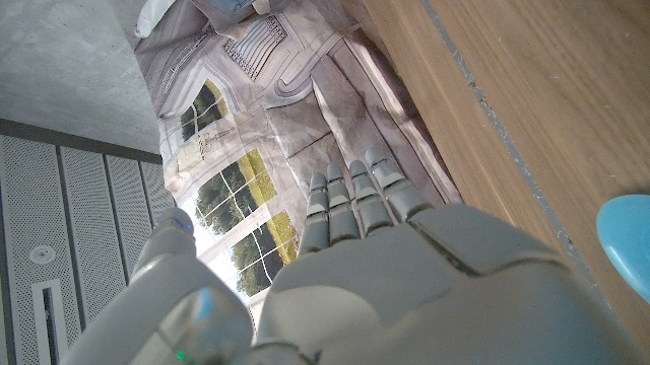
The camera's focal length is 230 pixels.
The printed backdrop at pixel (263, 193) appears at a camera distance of 62.6 centimeters.
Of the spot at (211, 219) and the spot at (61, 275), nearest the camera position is the spot at (211, 219).
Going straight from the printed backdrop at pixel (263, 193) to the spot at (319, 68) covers 36.9 centimeters.
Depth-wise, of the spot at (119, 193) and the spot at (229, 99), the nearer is the spot at (229, 99).
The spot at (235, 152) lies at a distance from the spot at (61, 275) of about 102.9 centimeters.
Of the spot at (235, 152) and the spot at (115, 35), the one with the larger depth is the spot at (115, 35).
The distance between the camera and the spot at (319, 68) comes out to 65.7 centimeters.
